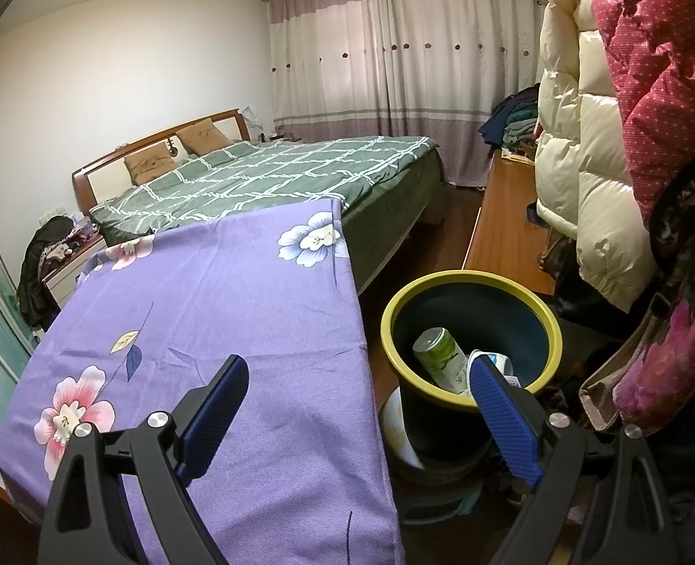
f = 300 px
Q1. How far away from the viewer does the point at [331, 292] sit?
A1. 0.342 meters.

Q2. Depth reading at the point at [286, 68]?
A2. 2.778 meters.

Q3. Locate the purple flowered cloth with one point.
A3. [226, 311]

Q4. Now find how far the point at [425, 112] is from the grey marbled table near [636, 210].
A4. Can't see any grey marbled table.

